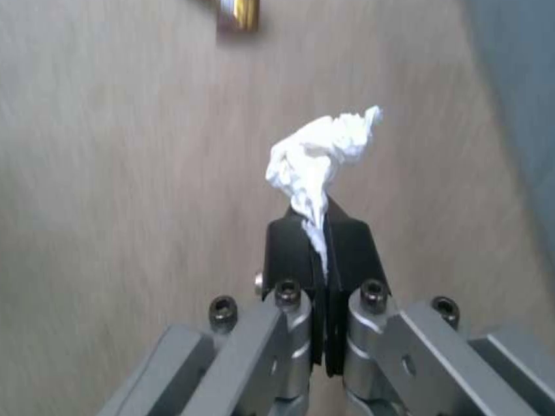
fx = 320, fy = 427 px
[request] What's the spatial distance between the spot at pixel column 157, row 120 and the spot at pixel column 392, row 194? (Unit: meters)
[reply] Approx. 0.21 m
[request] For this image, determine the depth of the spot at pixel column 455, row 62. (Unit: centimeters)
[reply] Approx. 34 cm
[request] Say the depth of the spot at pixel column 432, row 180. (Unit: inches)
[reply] Approx. 11 in
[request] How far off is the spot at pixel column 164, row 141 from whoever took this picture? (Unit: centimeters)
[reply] Approx. 27 cm
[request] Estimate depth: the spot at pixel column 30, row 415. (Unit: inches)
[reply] Approx. 7 in
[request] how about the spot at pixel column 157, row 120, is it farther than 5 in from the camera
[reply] Yes
